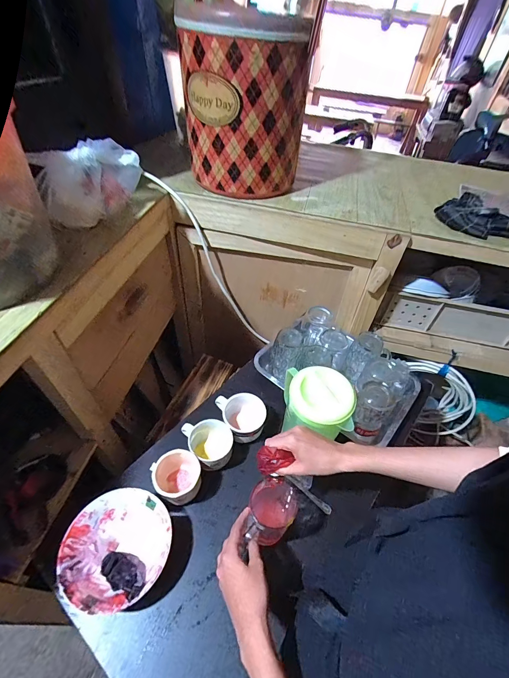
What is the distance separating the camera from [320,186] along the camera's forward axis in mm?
863

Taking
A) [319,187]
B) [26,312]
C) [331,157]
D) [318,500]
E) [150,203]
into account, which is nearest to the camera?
[26,312]

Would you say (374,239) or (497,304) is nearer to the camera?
(374,239)

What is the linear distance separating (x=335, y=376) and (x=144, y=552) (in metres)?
0.419

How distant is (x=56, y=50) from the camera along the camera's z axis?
56.2 centimetres

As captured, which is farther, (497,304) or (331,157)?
(331,157)

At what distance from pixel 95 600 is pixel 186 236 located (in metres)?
0.764

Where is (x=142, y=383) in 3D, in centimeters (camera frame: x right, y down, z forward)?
(-32.2, 12.9, 91.6)

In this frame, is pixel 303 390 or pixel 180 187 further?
pixel 180 187

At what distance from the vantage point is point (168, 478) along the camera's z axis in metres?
0.590

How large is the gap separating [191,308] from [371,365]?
60.0 centimetres

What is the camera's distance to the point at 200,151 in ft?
2.427

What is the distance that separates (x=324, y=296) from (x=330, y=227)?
0.226 metres

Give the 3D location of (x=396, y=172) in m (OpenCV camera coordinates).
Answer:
(0.473, -0.554, 1.014)

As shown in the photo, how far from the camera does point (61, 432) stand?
70.7 cm

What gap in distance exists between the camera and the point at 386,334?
0.952 m

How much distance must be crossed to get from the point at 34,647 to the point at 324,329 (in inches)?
50.13

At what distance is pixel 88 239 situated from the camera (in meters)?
0.645

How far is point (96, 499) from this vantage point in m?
0.523

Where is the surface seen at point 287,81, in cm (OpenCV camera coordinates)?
(6.9, -53.2, 63.8)

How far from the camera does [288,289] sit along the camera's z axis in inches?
36.30

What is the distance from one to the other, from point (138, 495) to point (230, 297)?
1.958ft

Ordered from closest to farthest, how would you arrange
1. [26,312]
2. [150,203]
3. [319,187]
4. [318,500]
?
1. [26,312]
2. [318,500]
3. [150,203]
4. [319,187]
